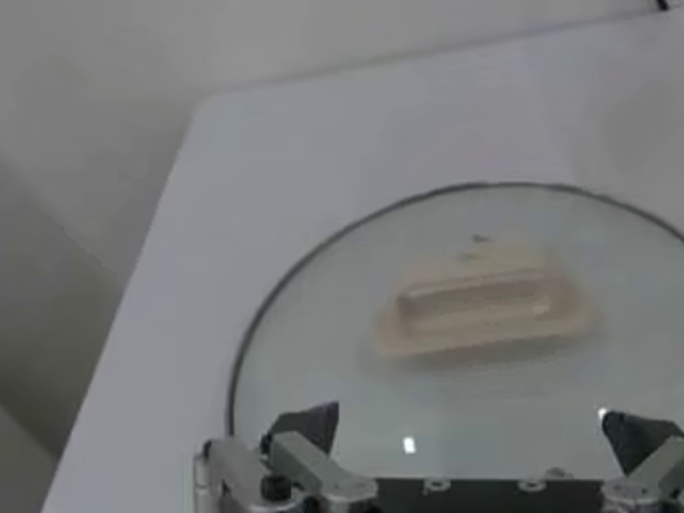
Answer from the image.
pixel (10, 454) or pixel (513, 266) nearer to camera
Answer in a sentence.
Weighing pixel (10, 454) against pixel (513, 266) for camera distance, the nearer is pixel (513, 266).

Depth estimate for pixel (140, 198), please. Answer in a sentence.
The distance between the lens and pixel (140, 198) is 70.5 cm.

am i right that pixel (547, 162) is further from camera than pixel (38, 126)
No.

